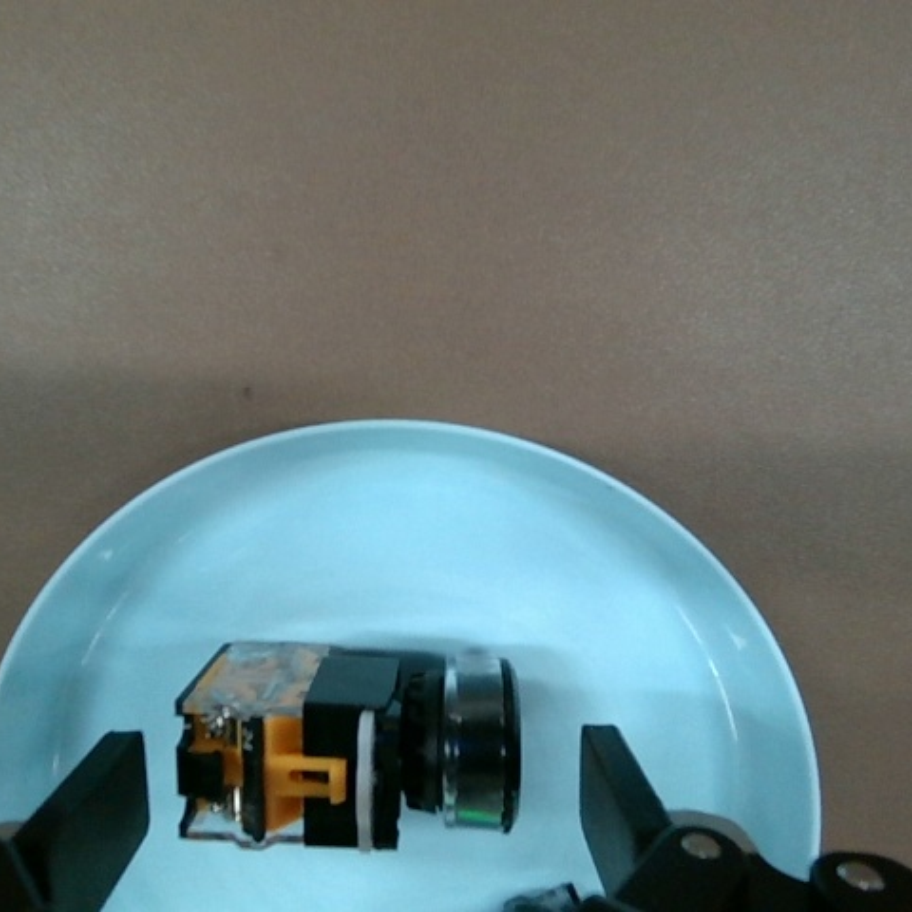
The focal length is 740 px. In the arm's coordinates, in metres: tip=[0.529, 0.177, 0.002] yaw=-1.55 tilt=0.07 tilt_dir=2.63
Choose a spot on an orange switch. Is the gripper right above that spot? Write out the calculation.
Orange switch: at (342, 745)
Where the gripper would land: (368, 742)
Offset right in the image ~ -0.003 m
Offset up in the image ~ 0.013 m
Image right, in the arm's axes = (cos(yaw), sin(yaw)) = (cos(-1.55), sin(-1.55)) = (0.021, -1.000)
Image up, in the arm's axes = (-sin(yaw), cos(yaw)) = (1.000, 0.021)
Move = offset right * image right + offset up * image up = -0.003 * (0.021, -1.000) + 0.013 * (1.000, 0.021) = (0.013, 0.003) m
Goal = tip + move = (0.529, 0.177) + (0.013, 0.003) = (0.542, 0.180) m
Distance to move = sqrt(0.013**2 + 0.003**2) = 0.013 m
Lined up (within 0.02 m)? 0.013 < 0.02, so yes
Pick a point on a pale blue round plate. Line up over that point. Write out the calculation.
Pale blue round plate: at (392, 513)
Where the gripper would land: (368, 742)
Offset right in the image ~ 0.006 m
Offset up in the image ~ 0.050 m
Image right, in the arm's axes = (cos(yaw), sin(yaw)) = (cos(-1.55), sin(-1.55)) = (0.021, -1.000)
Image up, in the arm's axes = (-sin(yaw), cos(yaw)) = (1.000, 0.021)
Move = offset right * image right + offset up * image up = 0.006 * (0.021, -1.000) + 0.050 * (1.000, 0.021) = (0.050, -0.005) m
Goal = tip + move = (0.529, 0.177) + (0.050, -0.005) = (0.579, 0.172) m
Distance to move = sqrt(0.050**2 + (-0.005)**2) = 0.050 m
Lined up before moving (within 0.02 m)? 0.050 >= 0.02, so no
